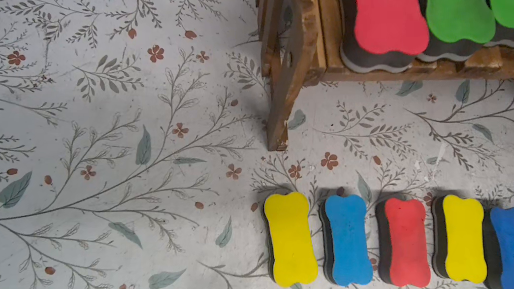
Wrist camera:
### To pick up the blue eraser @ (347, 270), how wide is it across?
A) 0.073 meters B) 0.036 meters
B) 0.036 meters

### To pick up the yellow eraser @ (285, 208), how wide is it across?
A) 0.034 meters B) 0.019 meters
A) 0.034 meters

### Can you tell how far the blue eraser @ (347, 270) is from the camera?
A) 0.278 meters B) 0.566 meters
A) 0.278 meters

